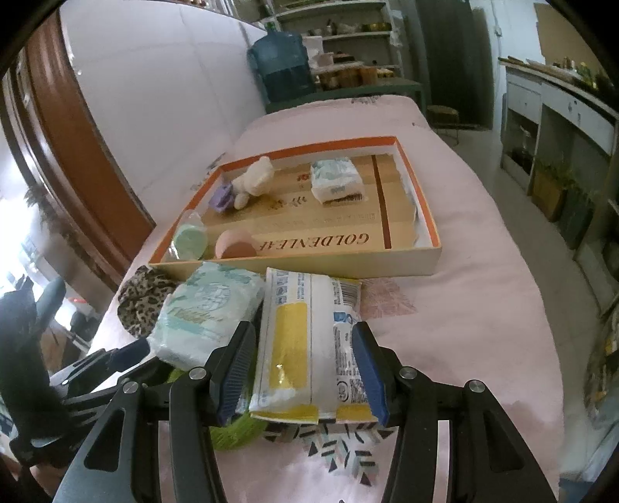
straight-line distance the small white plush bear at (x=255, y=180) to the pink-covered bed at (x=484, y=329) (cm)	28
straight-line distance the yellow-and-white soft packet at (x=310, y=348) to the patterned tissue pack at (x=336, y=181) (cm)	18
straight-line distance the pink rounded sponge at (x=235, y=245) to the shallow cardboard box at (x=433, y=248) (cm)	16
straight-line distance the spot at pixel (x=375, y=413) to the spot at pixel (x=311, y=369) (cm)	6
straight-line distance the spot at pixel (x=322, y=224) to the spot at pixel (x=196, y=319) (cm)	16
